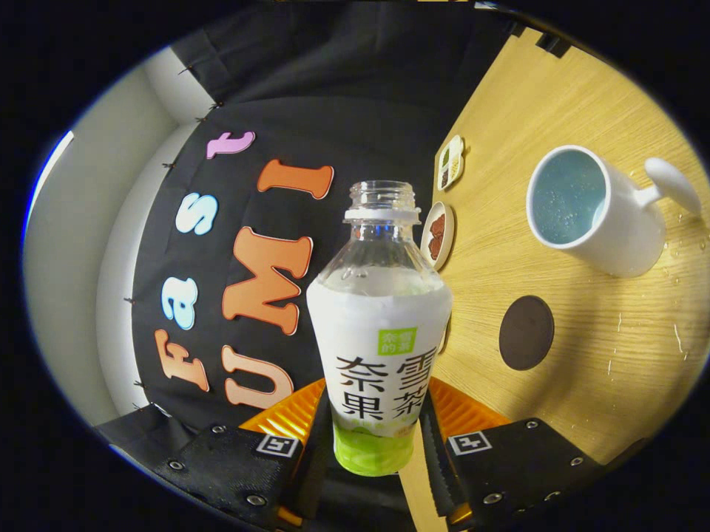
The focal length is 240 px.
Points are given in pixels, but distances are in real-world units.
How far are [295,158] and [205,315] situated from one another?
774 mm

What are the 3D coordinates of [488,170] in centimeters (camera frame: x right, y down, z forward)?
(27.0, -23.2, 41.0)

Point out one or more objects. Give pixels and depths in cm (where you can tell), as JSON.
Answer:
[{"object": "white ceramic cup", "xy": [595, 211]}, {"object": "uncapped clear plastic bottle", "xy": [377, 325]}, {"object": "wood-grain table", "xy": [606, 385]}, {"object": "round dark coaster", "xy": [525, 332], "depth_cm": 24.2}]

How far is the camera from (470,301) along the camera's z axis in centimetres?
40.2

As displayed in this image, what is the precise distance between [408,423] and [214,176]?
1159mm

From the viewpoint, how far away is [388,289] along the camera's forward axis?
0.081 meters

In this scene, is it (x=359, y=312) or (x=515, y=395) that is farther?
(x=515, y=395)

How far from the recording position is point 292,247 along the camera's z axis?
31.02 inches

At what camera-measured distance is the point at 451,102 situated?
0.825 meters

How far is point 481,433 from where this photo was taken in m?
0.060

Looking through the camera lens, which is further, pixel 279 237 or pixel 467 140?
pixel 279 237

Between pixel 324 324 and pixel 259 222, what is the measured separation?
2.725 feet

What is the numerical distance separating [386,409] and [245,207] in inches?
36.28

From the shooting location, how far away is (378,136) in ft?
2.815

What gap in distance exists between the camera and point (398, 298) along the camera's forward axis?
0.258 ft

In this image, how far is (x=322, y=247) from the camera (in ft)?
2.587

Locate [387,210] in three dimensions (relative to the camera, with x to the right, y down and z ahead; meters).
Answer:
(0.012, -0.024, 0.087)

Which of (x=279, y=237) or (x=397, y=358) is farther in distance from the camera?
(x=279, y=237)
